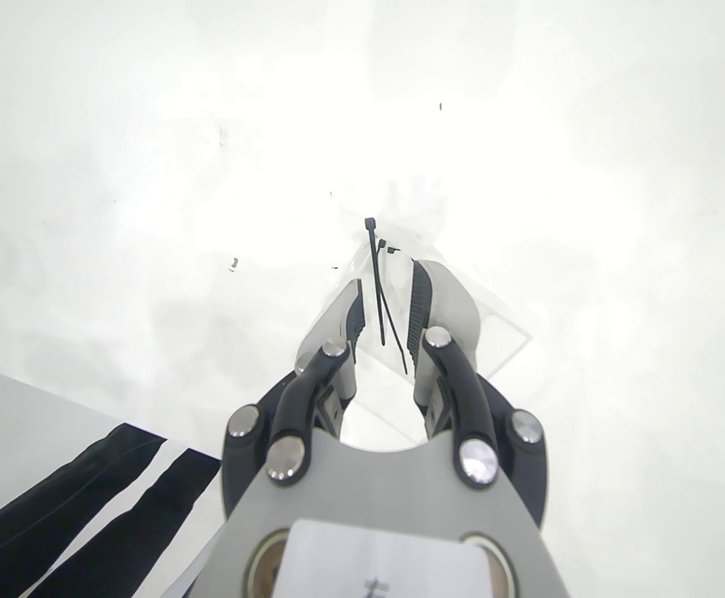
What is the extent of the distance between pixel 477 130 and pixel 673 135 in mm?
91

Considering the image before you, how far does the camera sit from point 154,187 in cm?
17.6

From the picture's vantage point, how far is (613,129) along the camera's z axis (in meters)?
0.124

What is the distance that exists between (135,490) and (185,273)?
66.23 inches

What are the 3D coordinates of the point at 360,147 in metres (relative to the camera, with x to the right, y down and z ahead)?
(-0.014, -0.077, 0.146)

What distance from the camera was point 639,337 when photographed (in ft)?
0.490

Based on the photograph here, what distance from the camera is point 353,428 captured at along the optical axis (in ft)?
0.679

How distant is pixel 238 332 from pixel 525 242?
21.4cm

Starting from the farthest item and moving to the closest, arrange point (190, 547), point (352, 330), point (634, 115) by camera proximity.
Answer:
point (190, 547) → point (634, 115) → point (352, 330)

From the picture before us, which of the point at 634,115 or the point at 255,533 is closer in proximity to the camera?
the point at 255,533

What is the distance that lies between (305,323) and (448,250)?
4.51 inches

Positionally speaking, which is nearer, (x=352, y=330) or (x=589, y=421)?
(x=352, y=330)

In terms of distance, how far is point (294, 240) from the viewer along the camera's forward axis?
17.0 centimetres

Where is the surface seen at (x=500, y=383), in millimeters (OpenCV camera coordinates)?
(80, 72, 173)

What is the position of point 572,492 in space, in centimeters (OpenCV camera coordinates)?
(14.0, 15.8, 18.8)

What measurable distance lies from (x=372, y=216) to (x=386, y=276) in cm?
3.9

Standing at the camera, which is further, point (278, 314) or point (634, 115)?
point (278, 314)

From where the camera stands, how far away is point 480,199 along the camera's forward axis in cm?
14.3

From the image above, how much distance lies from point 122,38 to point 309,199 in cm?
14.8

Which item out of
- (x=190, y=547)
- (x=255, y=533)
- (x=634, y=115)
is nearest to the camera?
(x=255, y=533)

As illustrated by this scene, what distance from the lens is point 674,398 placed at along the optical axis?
0.511ft

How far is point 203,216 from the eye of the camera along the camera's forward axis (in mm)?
176

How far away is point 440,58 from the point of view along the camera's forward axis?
12.8 cm
